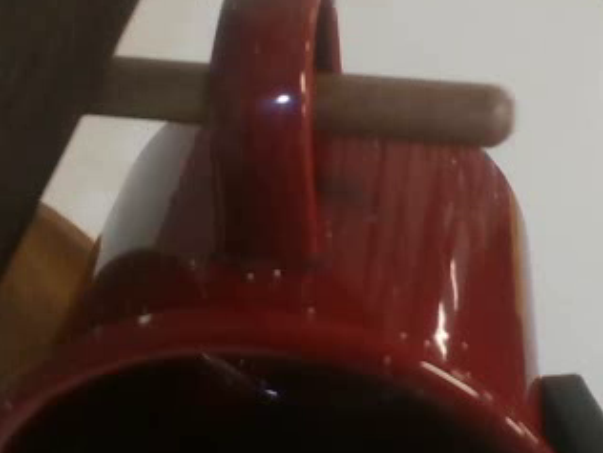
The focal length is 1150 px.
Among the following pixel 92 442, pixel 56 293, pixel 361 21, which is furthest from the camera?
pixel 361 21

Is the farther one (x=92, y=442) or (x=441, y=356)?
(x=92, y=442)

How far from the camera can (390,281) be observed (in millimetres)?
140

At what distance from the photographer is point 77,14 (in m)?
0.162

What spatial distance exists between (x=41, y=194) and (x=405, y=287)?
76 mm

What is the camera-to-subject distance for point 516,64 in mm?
501

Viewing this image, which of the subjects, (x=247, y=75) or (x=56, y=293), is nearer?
(x=247, y=75)

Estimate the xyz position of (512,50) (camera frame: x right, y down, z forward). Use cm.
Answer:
(9.3, -7.7, 50.6)

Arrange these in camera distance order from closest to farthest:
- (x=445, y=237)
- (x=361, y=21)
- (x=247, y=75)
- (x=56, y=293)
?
(x=247, y=75) → (x=445, y=237) → (x=56, y=293) → (x=361, y=21)

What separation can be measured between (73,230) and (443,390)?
7.98 inches

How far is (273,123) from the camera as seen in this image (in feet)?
0.428

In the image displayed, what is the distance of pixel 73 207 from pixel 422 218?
0.207 m

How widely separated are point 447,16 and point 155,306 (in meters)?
0.387

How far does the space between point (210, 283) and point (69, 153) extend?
23.1 cm

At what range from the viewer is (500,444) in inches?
5.33

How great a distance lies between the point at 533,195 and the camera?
0.449 m

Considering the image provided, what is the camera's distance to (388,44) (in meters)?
0.467

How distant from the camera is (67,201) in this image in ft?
1.129

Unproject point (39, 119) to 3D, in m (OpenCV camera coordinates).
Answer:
(-0.040, -0.016, 0.177)

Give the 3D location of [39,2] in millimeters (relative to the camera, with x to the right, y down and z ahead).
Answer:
(-36, -31, 161)

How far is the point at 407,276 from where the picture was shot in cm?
14.3
